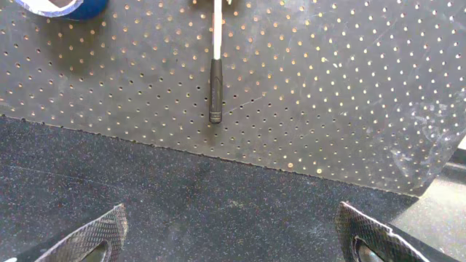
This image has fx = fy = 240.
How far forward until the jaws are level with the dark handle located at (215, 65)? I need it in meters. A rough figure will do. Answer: 0.24
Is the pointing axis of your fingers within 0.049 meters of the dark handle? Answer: yes
